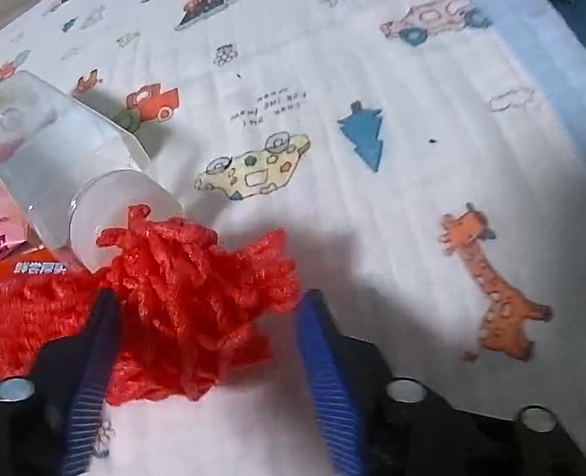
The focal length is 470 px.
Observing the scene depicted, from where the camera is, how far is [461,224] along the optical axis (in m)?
0.142

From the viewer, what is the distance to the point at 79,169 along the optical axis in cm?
15.6

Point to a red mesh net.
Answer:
(198, 300)

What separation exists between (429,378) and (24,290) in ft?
0.396

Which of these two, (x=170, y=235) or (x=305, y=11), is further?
(x=305, y=11)

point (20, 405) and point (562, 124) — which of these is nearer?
point (20, 405)

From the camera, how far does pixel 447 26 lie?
7.03 inches

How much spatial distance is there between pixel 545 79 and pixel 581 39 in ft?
1.552

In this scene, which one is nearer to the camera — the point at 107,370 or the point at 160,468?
the point at 107,370

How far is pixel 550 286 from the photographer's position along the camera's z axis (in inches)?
4.85

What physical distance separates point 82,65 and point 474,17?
247 millimetres

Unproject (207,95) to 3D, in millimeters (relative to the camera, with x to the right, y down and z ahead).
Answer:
(-40, -68, 213)

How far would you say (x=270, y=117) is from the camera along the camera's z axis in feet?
0.629

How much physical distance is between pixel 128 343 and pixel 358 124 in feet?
0.377

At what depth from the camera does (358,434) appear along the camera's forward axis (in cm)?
7.5

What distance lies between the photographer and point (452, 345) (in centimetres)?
12.8

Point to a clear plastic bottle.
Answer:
(61, 163)

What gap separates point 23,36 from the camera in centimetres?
35.9

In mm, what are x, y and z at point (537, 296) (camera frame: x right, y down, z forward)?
(73, 19, 123)
